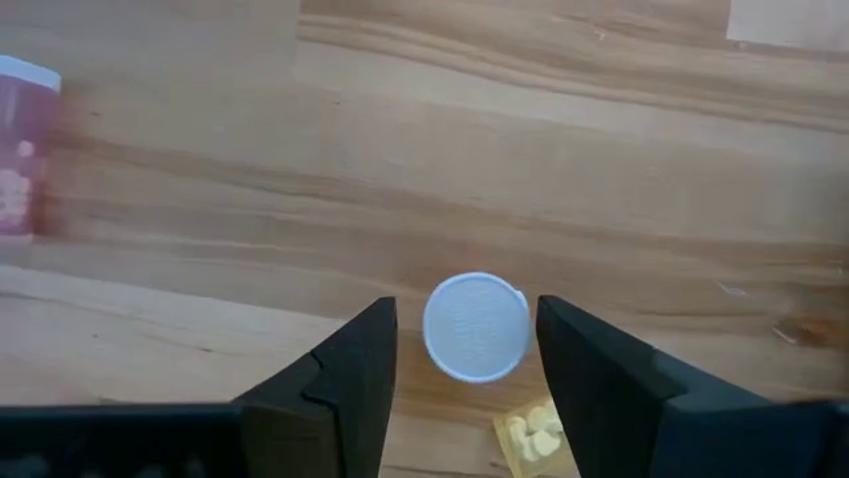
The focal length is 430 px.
end effector tip to the white cap near x=475, y=310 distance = 2 millimetres
